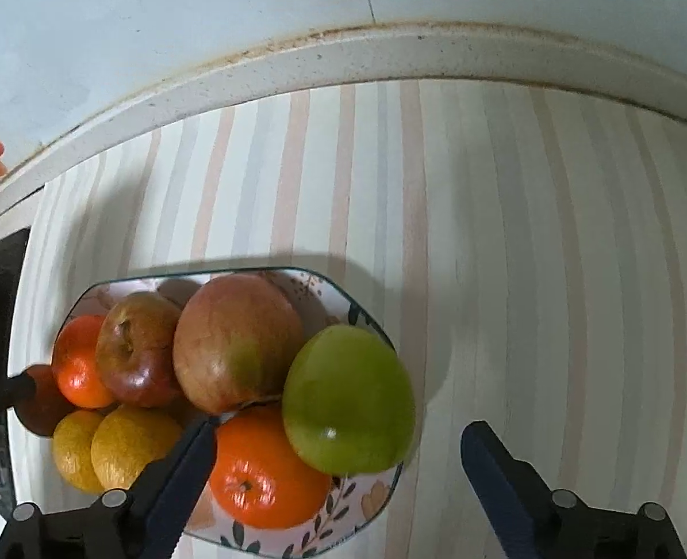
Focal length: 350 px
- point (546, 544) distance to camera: 4.8 centimeters
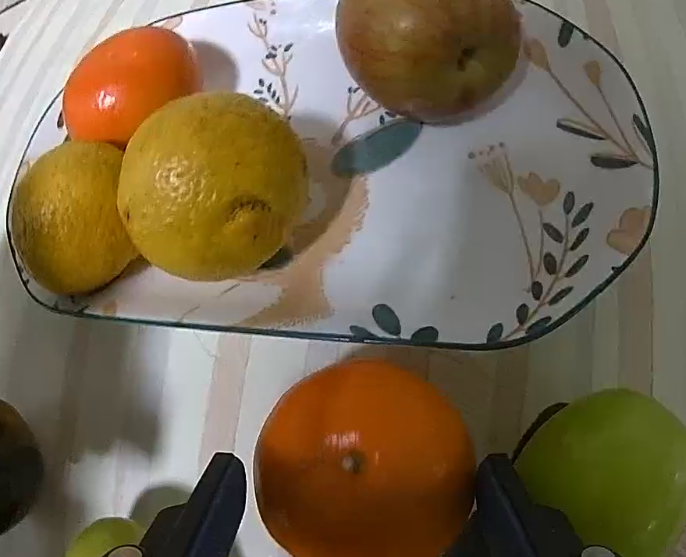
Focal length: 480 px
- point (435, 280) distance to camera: 15.8 centimeters
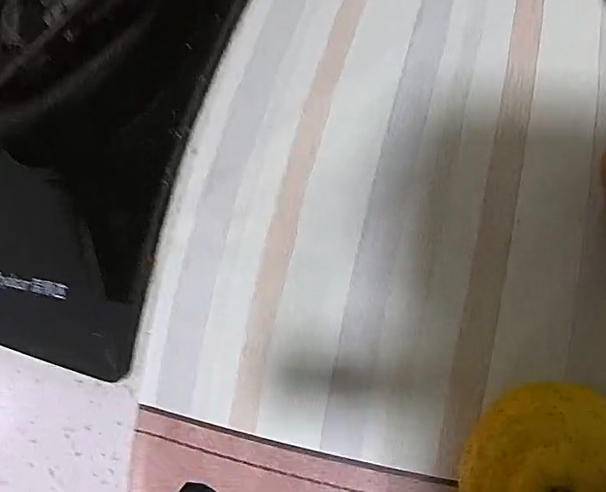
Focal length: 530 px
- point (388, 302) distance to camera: 19.4 centimeters
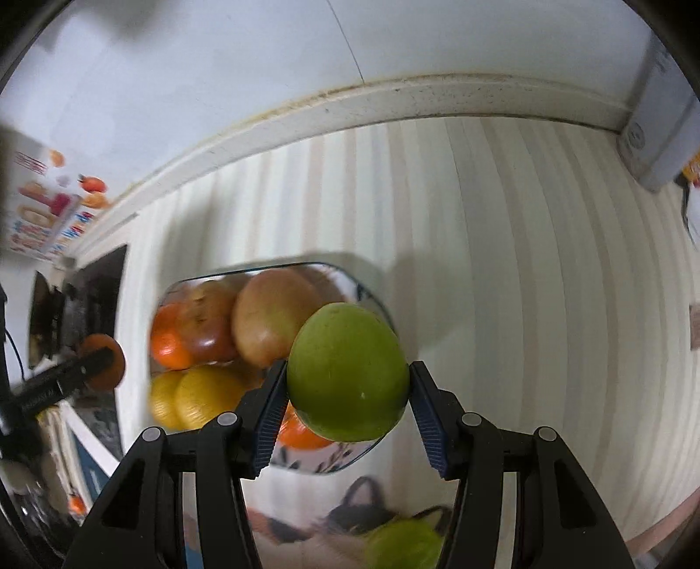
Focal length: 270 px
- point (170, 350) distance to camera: 19.9 centimeters
